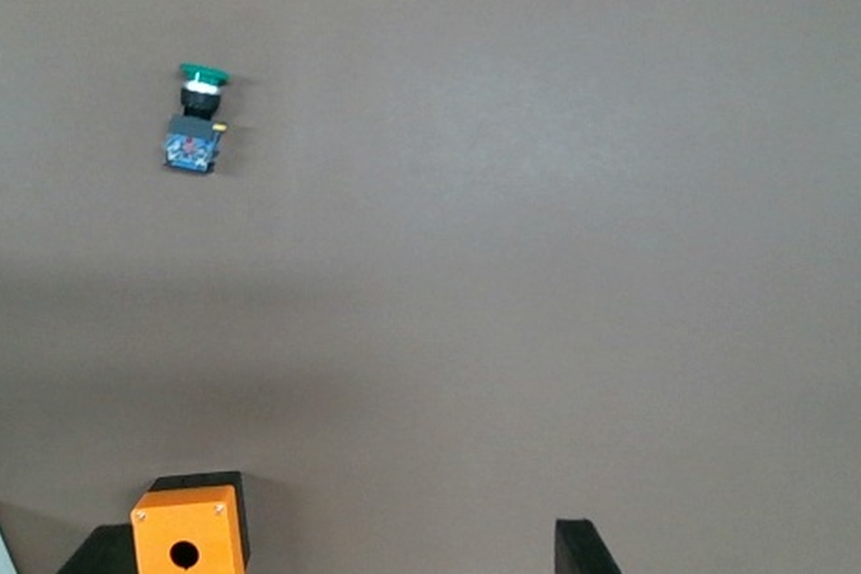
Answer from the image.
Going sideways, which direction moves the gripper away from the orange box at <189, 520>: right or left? right
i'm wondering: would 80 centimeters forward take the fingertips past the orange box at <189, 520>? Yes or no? Yes
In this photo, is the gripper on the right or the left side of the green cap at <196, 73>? right
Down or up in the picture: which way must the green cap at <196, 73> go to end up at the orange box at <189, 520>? down
